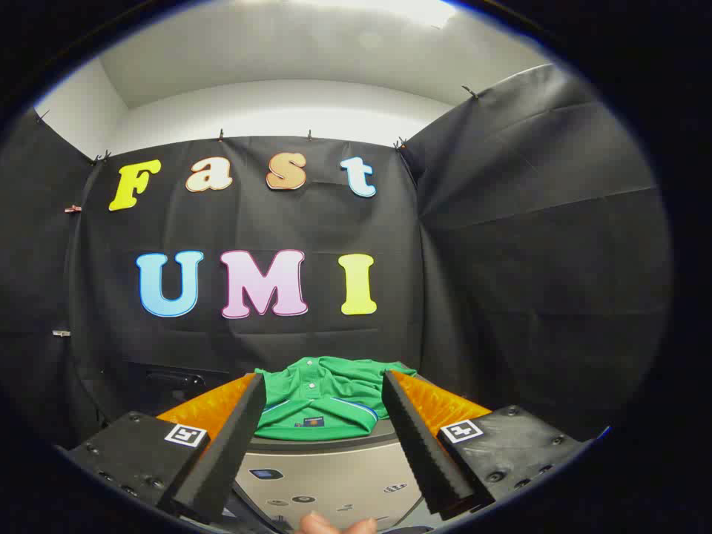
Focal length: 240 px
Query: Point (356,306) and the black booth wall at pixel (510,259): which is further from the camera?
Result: Point (356,306)
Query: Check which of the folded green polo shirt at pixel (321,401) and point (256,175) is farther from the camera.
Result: Point (256,175)
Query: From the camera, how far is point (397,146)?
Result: 130.1 cm
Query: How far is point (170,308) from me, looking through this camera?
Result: 75.3 cm
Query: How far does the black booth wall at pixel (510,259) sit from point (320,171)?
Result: 98.0 cm
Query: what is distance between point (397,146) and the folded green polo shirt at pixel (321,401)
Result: 149.3 cm
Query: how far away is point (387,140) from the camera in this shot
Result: 133.3 cm
